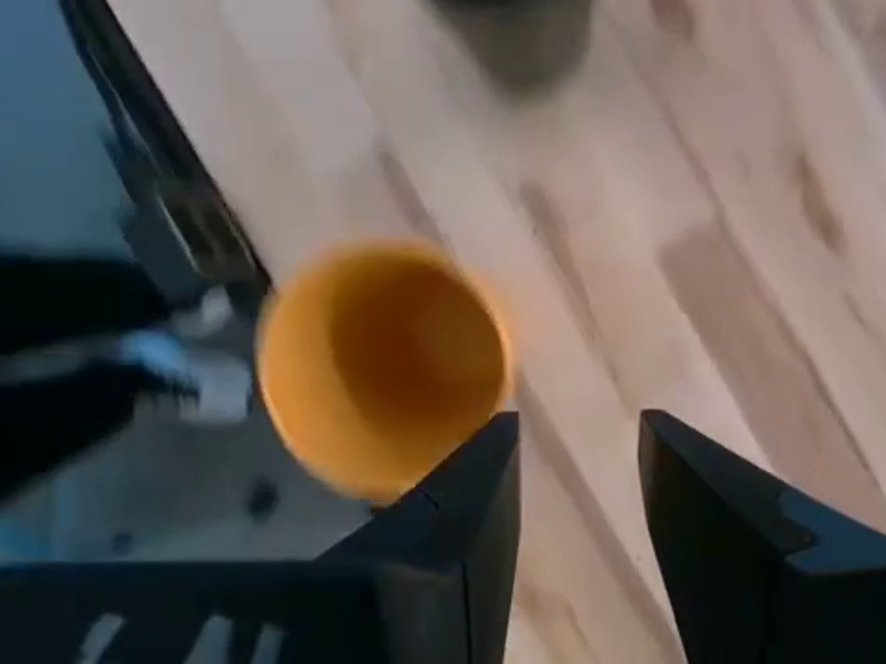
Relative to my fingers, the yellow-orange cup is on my left.
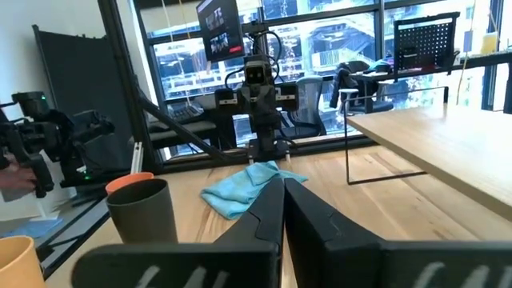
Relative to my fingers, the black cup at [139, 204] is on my left.
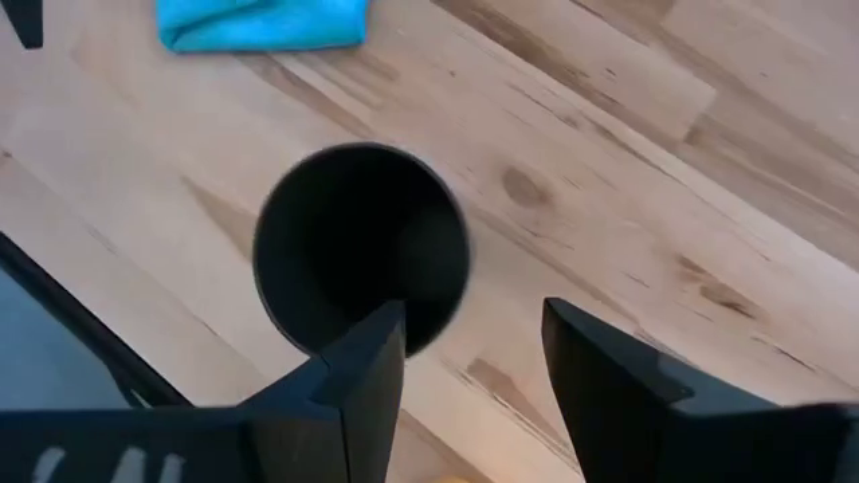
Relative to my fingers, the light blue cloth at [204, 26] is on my left.
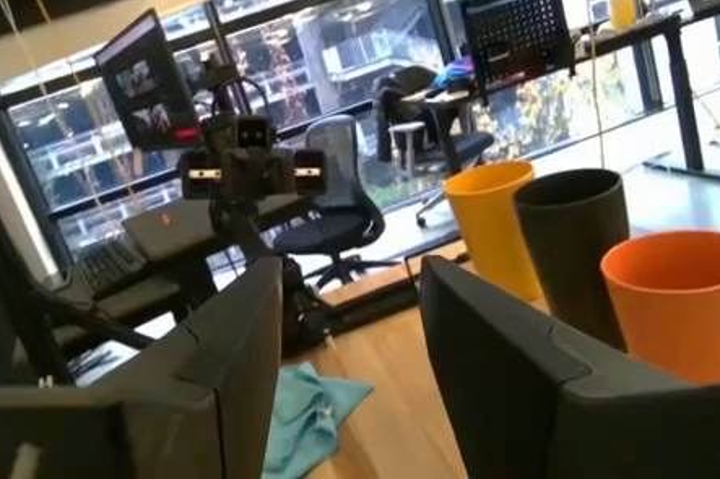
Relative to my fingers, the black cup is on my right.
